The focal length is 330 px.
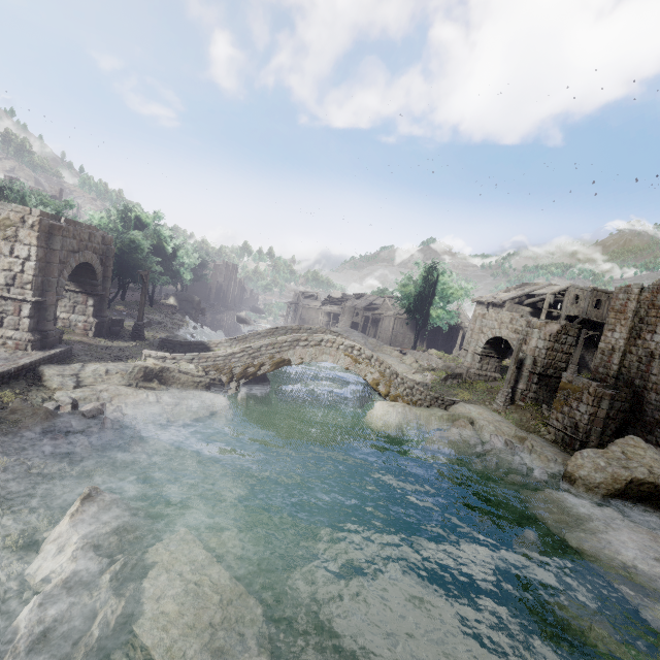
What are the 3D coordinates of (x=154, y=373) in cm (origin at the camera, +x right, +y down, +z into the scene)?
(-851, 212, 1597)

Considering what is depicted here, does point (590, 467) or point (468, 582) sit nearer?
point (468, 582)

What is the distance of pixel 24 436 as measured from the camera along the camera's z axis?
991cm

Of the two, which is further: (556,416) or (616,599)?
(556,416)

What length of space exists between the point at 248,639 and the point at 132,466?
6796mm

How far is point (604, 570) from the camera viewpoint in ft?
33.0

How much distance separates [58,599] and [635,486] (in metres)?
18.4

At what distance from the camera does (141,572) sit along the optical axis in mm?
7410

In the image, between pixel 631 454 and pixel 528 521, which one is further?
pixel 631 454

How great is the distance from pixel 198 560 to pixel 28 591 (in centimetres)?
315

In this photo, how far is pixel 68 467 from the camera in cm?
967

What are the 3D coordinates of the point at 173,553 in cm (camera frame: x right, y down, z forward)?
(-381, 544, 805)

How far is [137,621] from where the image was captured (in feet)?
21.5

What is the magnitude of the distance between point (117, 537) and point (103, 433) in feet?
16.2

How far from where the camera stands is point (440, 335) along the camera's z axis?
52.2m

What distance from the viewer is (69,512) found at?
290 inches

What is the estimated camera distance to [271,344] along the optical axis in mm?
19109

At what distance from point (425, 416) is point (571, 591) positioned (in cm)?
1133

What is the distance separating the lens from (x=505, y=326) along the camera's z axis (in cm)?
2598

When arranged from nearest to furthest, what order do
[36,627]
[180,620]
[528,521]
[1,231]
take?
1. [36,627]
2. [180,620]
3. [528,521]
4. [1,231]

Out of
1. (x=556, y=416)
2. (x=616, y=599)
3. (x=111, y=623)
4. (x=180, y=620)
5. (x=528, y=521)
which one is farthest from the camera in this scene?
(x=556, y=416)

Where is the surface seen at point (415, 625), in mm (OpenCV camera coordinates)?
(2060, 7156, 7992)

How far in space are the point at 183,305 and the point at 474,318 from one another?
46.6 metres
